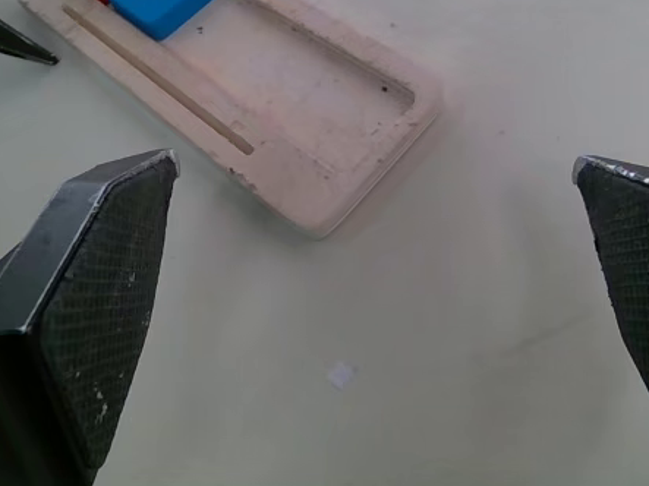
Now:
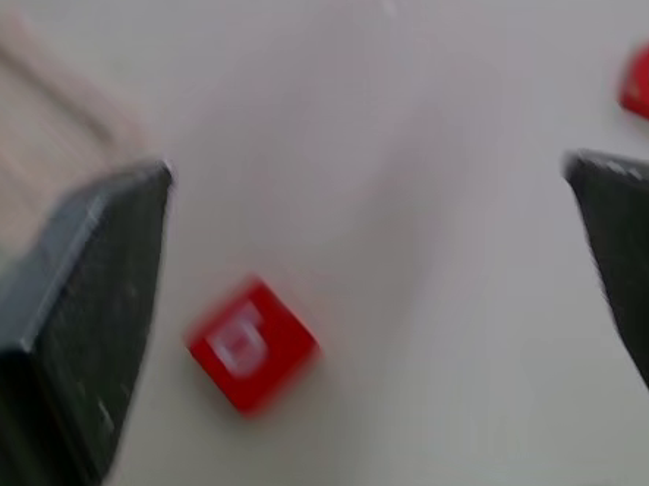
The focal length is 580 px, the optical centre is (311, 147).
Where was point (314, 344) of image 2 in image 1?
out of view
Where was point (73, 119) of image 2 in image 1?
[356, 77]
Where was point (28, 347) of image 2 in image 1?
on the gripper
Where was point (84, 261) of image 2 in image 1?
on the gripper
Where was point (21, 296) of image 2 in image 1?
on the gripper
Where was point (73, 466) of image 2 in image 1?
on the gripper
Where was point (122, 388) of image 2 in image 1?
on the gripper
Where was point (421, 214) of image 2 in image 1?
out of view
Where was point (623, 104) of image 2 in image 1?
out of view
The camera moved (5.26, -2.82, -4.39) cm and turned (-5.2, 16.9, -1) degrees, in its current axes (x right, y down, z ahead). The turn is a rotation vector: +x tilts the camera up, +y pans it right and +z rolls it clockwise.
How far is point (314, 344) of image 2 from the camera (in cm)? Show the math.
Match in image 1: out of view, so can't triangulate
Depth ≈ 18.6 cm
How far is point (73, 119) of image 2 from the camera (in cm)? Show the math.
Match in image 1: (356, 77)
Lens distortion: small
With the camera's turn undone = (356, 77) rotated by (5.2, -16.9, 1) degrees = (184, 20)
Disparity in x = 184 - 73 = 111 px
Pixels from centre = 184 - 311 = -127 px
Depth = (focal length * move right - pixels from centre * move ahead) / disparity = (580 * 5.26 - (-127) * (-4.39)) / 111 = (3050.8 - 557.53) / 111 = 2493.27 / 111 = 22.5 cm
